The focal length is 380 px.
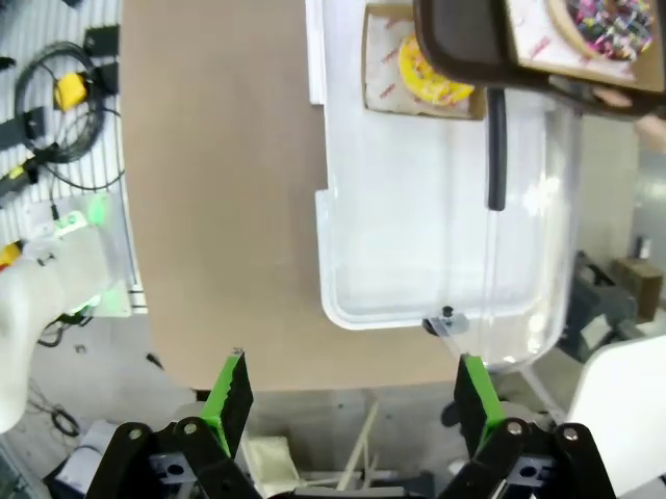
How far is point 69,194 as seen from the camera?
0.578m

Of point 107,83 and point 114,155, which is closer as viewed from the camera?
point 107,83

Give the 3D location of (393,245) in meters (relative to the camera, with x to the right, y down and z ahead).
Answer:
(0.074, -0.016, 0.467)

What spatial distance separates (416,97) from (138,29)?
1.200 feet

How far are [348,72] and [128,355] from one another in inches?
63.66

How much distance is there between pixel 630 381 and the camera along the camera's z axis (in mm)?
582

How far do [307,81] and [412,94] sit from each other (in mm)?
124

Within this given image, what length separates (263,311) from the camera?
0.502 meters

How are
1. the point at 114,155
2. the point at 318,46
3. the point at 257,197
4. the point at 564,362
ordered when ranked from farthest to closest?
the point at 564,362 > the point at 114,155 > the point at 257,197 > the point at 318,46

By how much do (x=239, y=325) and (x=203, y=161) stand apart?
22.7 centimetres

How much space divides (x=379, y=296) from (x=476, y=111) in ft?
0.859

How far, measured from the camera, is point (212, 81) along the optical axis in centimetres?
40.8

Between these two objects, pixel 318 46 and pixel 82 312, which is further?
pixel 82 312

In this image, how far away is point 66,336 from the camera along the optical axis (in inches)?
59.27

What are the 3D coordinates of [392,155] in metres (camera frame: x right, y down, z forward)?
(0.069, -0.122, 0.433)

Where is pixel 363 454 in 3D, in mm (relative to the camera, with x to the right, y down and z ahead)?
(142, 949, 1657)

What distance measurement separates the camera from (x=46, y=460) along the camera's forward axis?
1.827 meters

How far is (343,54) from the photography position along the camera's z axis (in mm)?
392

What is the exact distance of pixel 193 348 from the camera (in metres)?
0.520

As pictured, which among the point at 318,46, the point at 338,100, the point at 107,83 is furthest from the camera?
the point at 107,83

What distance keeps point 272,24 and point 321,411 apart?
157.1 centimetres

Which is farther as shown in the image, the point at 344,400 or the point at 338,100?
the point at 344,400

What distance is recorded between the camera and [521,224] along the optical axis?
18.14 inches
